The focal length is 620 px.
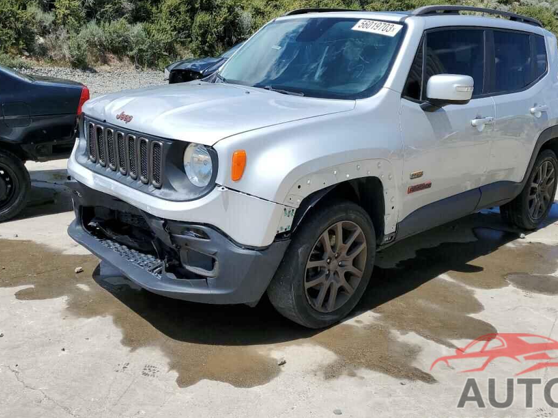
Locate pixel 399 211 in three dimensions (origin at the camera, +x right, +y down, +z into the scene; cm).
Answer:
(82, 2, 421)

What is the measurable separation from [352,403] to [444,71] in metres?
2.58

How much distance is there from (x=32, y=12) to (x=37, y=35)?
0.63 metres

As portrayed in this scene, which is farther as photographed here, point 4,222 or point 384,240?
point 4,222

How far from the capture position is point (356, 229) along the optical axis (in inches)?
155

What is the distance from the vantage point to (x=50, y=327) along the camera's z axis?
3.87 m

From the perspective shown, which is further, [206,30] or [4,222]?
[206,30]

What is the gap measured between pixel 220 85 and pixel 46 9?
48.1ft

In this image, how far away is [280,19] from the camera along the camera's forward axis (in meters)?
5.13

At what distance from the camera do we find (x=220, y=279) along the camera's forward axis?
337 cm

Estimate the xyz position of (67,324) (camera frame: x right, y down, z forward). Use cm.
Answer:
(-133, 72, 391)

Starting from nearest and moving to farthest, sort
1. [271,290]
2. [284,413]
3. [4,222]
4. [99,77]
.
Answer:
1. [284,413]
2. [271,290]
3. [4,222]
4. [99,77]

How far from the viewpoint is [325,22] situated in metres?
4.70

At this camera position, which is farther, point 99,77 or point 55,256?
point 99,77

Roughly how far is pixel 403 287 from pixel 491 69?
1.95 meters

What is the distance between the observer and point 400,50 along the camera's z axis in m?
4.20

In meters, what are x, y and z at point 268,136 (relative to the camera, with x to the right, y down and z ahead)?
(-0.06, -0.39, 3.34)

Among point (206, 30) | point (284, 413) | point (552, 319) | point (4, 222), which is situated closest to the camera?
point (284, 413)

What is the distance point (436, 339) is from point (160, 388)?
175cm

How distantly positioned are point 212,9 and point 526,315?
1748 centimetres

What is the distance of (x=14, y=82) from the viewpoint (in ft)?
18.8

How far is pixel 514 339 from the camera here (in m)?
3.98

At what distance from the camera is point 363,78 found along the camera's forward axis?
4148mm
